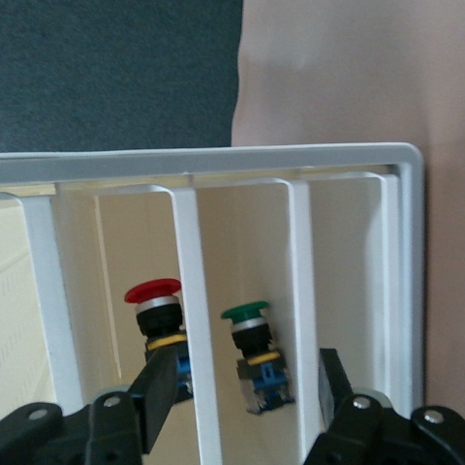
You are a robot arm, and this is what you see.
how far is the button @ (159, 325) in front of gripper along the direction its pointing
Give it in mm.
Looks like 103mm.
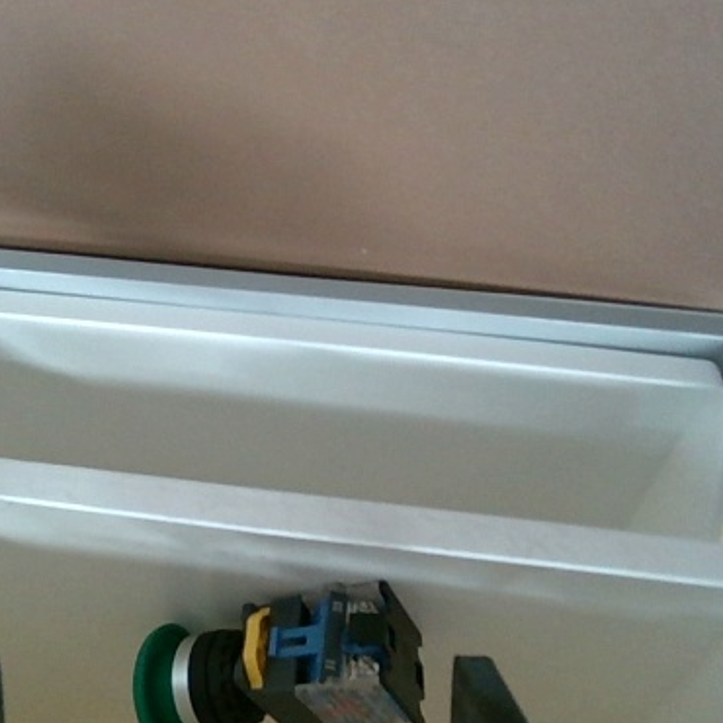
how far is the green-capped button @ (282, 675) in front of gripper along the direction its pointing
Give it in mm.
Looks like 33mm.
